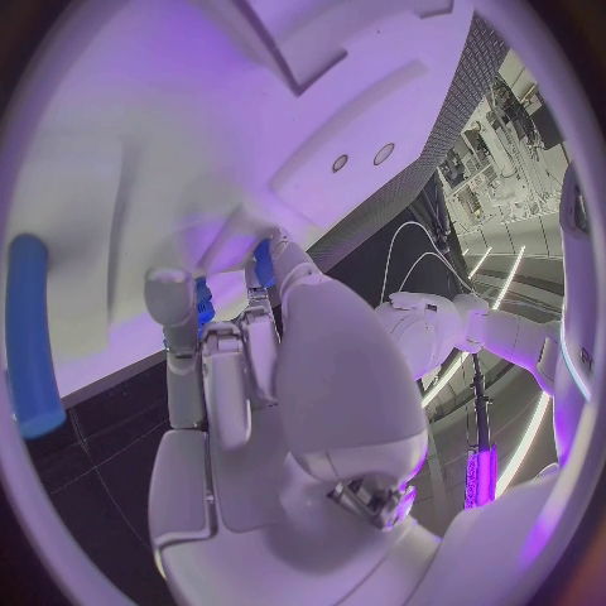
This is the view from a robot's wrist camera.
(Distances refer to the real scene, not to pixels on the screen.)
Prompt: From the spot at pixel column 413, row 154, how far is the spot at pixel column 337, row 229? Roughly is fine. Tell me briefly.
Response: ~14 cm

Prompt: is the spot at pixel column 202, row 254 nearer to camera compared to the spot at pixel column 431, row 408
Response: Yes

Prompt: Determine whether the spot at pixel column 395, row 183 is positioned farther from the camera than the spot at pixel column 330, row 172.
Response: Yes

Prompt: Checking: how far is the spot at pixel column 413, row 154 from my camera right now? Roughly is fine. Tell me briefly.
Response: I'd say 14 cm.

Prompt: Please tell me the depth of the spot at pixel column 169, row 263 as seen from the camera. Roughly is fine. Tell me briefly.
Response: 9 cm or so.

Prompt: Is the spot at pixel column 337, row 229 out past 19 cm from the camera?
Response: Yes

Prompt: What's the length of the vector from the spot at pixel column 169, row 263 to the spot at pixel column 395, row 183? Roughly is fine. Tell me briefly.
Response: Roughly 30 cm.

